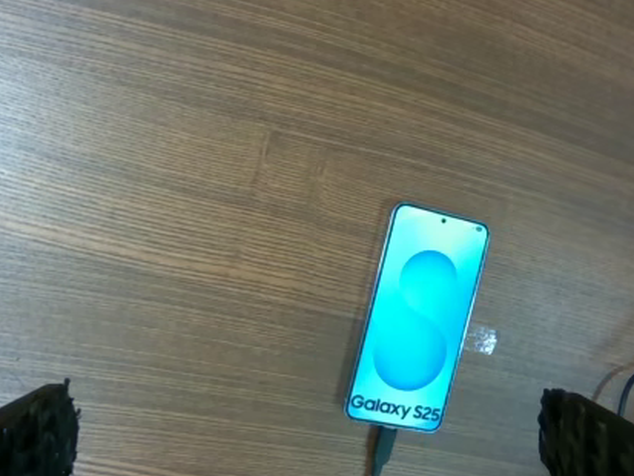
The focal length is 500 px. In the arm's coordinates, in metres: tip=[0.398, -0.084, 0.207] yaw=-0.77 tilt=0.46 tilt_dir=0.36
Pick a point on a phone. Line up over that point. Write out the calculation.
Phone: pixel (430, 267)
Going straight down, the gripper lands at: (244, 277)
Gap right in the image ~ 0.122 m
Gap up in the image ~ 0.005 m
Image right, in the arm's axes = (cos(yaw), sin(yaw)) = (cos(-0.77), sin(-0.77)) = (0.718, -0.696)
Image up, in the arm's axes = (-sin(yaw), cos(yaw)) = (0.696, 0.718)
Move = gap right * image right + gap up * image up = 0.122 * (0.718, -0.696) + 0.005 * (0.696, 0.718) = (0.091, -0.081) m
Goal = tip + move = (0.398, -0.084) + (0.091, -0.081) = (0.489, -0.165) m
Distance to move = sqrt(0.091**2 + (-0.081)**2) = 0.122 m
Lined up before the move (within 0.02 m)? 0.122 >= 0.02, so no
